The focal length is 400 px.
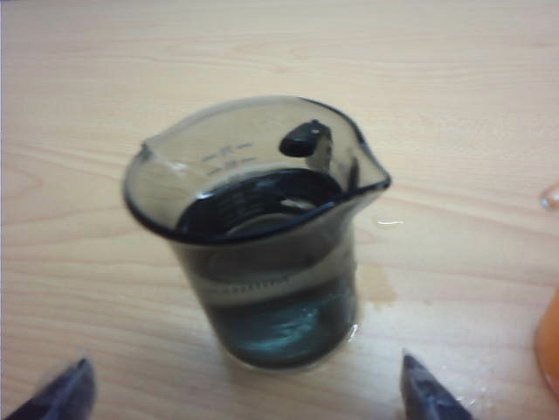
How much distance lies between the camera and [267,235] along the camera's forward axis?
8.0cm

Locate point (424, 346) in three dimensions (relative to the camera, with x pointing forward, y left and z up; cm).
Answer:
(12.0, -4.2, -4.1)

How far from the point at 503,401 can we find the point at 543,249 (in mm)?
59

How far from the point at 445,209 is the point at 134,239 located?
131mm

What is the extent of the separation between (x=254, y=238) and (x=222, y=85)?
0.721ft

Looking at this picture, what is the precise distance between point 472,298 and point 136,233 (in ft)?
0.443

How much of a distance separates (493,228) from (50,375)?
163mm

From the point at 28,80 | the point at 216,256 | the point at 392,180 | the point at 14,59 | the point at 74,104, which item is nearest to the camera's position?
the point at 216,256

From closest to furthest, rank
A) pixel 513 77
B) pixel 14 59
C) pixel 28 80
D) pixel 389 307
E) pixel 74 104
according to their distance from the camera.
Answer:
pixel 389 307
pixel 513 77
pixel 74 104
pixel 28 80
pixel 14 59

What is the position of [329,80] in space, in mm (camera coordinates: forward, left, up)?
(258, -29, 83)

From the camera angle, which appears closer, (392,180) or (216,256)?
(216,256)

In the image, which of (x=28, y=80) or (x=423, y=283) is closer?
(x=423, y=283)

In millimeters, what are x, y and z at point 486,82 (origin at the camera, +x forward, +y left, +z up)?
(229, -116, 72)

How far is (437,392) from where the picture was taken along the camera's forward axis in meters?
0.082

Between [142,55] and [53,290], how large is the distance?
0.814 feet

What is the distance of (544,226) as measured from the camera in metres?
0.147

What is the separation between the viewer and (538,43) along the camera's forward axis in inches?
10.13

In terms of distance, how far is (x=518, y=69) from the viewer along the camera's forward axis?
0.235 metres

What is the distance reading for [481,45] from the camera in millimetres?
266

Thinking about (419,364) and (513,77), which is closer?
(419,364)

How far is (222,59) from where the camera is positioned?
0.310m

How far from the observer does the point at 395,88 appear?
23.8cm

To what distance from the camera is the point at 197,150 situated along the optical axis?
0.122 metres
